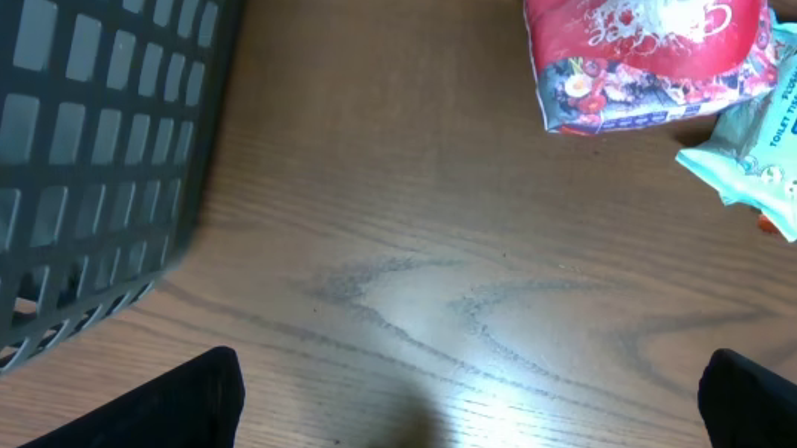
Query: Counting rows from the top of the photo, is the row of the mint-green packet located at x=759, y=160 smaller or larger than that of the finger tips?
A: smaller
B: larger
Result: A
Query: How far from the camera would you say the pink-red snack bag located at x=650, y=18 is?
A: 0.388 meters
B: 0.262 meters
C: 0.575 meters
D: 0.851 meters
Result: B
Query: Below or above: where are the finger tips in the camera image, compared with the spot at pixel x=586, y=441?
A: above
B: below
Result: A
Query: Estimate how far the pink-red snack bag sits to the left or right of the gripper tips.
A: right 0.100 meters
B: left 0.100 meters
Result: A
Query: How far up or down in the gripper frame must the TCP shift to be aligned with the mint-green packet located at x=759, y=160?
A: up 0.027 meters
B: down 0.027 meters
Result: B
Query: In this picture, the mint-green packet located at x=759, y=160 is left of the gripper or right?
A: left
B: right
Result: B
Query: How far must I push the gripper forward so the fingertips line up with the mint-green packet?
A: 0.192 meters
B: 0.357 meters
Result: A
